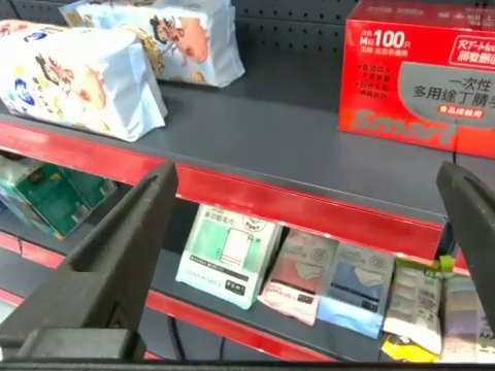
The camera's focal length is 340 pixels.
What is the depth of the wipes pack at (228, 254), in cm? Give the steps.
Real span ~ 17.3 cm
Endpoints: (189, 240), (265, 268)
Span in pixels = sqrt((265 - 189)**2 + (268 - 240)**2) = 81 px
Depth = focal length * real span / span in pixels = 340 * 17.3 / 81 = 72.6 cm
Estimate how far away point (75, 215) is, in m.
0.84
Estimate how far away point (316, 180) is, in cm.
33.7
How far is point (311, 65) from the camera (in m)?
0.52
